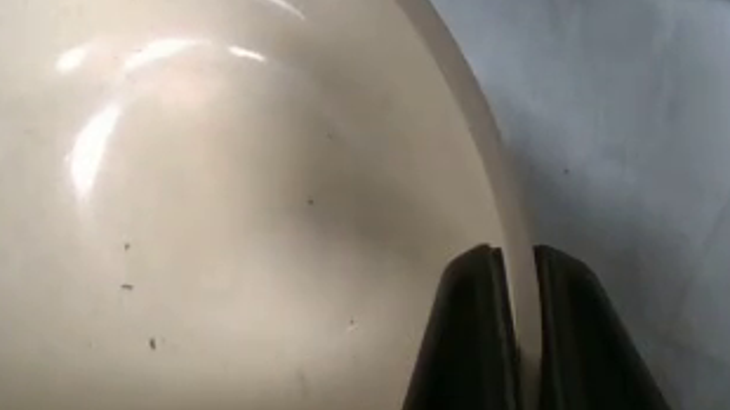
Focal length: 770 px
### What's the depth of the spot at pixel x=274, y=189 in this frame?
It's about 0.178 m away.

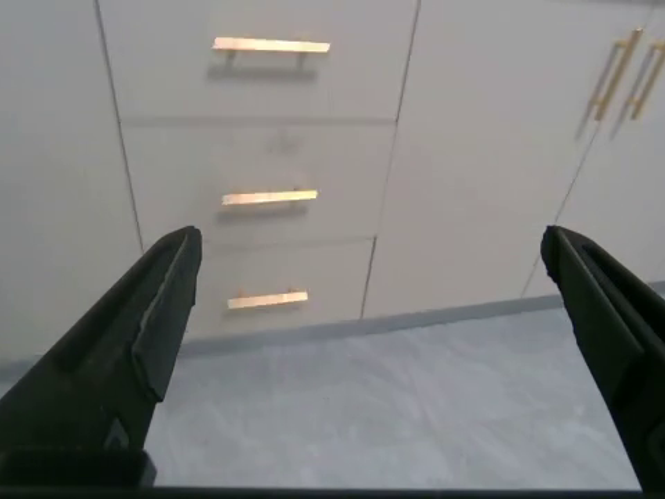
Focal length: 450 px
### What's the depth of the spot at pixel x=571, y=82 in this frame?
It's about 0.756 m away.

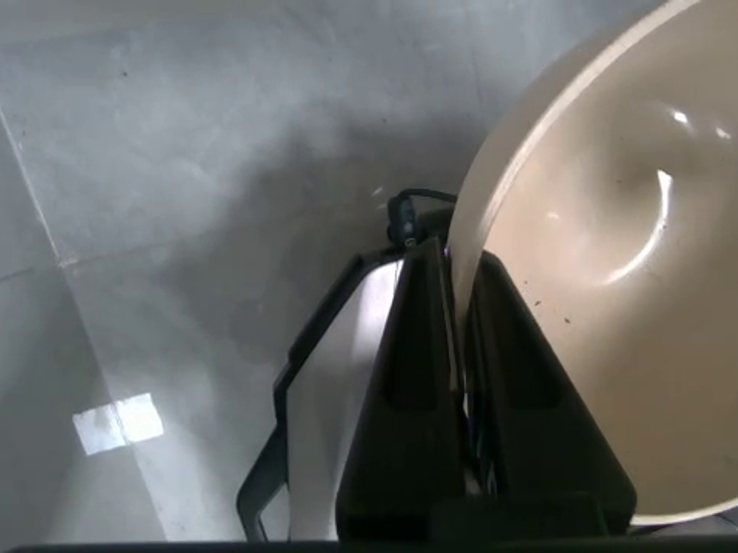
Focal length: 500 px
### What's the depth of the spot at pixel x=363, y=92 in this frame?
It's about 0.636 m away.

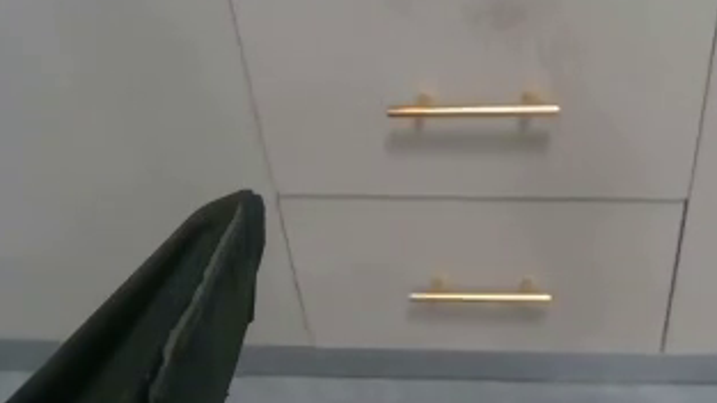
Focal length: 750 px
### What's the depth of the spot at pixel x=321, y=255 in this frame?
It's about 0.810 m away.

